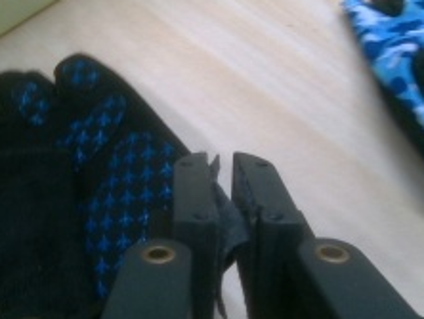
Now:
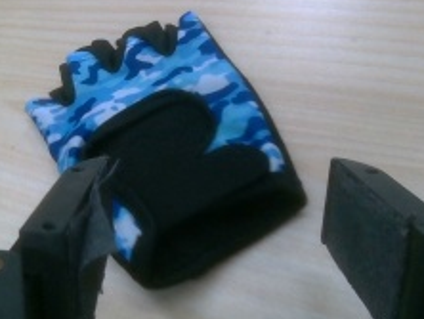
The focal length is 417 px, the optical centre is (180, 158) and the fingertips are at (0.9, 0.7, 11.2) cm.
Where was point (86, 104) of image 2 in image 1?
[412, 23]
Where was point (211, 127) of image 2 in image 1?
out of view
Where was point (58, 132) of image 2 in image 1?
[378, 34]
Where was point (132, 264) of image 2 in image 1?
out of view
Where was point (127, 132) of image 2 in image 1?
out of view
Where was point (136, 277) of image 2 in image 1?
out of view
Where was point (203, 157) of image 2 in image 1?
out of view
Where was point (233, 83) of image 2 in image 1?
out of view
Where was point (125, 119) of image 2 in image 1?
out of view
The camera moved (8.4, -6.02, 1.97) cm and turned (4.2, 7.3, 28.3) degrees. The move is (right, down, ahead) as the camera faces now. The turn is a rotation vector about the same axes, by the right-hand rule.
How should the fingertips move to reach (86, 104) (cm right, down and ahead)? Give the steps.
In image 1: (412, 23)
Lens distortion: small
Without the rotation = (412, 23) rotated by (-4.2, -7.3, -28.3) degrees = (268, -13)
Disparity in x = 268 - 86 = 182 px
Pixels from centre = 268 - 180 = 88 px
Depth = (focal length × move right - pixels from centre × move ahead) / disparity = (417 × 8.4 - 88 × 1.97) / 182 = (3502.8 - 173.36) / 182 = 3329.44 / 182 = 18.3 cm
Right of the camera = (x - centre x) × depth / focal length = (86 - 180) × 18.3 / 417 = -4.1 cm
Down from the camera = (y - centre y) × depth / focal length = (104 - 158) × 18.3 / 417 = -2.4 cm
Offset = (right, down, depth) - fingertips = (-4.1, -2.4, 18.3) - (0.9, 0.7, 11.2) = (-5.0, -3.1, 7.1) cm
Would closing now pinch that exact spot? no
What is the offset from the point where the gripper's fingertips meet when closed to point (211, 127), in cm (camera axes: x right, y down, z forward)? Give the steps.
In image 1: out of view, so can't triangulate
Depth by eye ≈ 16.1 cm
Right of the camera = (x - centre x) × depth / focal length = (211 - 180) × 16.1 / 417 = 1.2 cm
Down from the camera = (y - centre y) × depth / focal length = (127 - 158) × 16.1 / 417 = -1.2 cm
Offset = (right, down, depth) - fingertips = (1.2, -1.2, 16.1) - (0.9, 0.7, 11.2) = (0.3, -1.9, 4.9) cm
Would closing now pinch that exact spot? no
